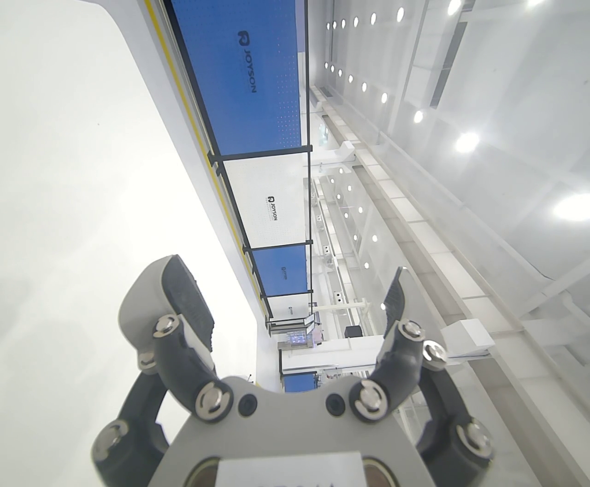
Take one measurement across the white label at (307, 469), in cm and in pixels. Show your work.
Physical span: about 3.2 cm
Endpoints: (218, 469), (363, 469)
Span in the image = 363 - 218 = 145 px
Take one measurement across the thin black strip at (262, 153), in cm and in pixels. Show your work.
Physical span: about 105.3 cm
Endpoints: (213, 159), (312, 148)
Span in the image = sqrt((312 - 213)^2 + (159 - 148)^2) = 100 px
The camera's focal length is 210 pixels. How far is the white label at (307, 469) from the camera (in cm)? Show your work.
Depth = focal length * physical span / span in the image = 210 * 3.2 / 145 = 4.6 cm
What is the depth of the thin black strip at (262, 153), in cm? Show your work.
Depth = focal length * physical span / span in the image = 210 * 105.3 / 100 = 221.1 cm
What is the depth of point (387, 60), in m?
4.157
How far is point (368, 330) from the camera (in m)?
4.955
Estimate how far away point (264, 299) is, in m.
3.734
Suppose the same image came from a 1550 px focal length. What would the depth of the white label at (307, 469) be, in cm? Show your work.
Depth = focal length * physical span / span in the image = 1550 * 3.2 / 145 = 34.2 cm
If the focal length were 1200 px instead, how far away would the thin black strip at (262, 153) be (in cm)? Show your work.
Depth = focal length * physical span / span in the image = 1200 * 105.3 / 100 = 1263.6 cm
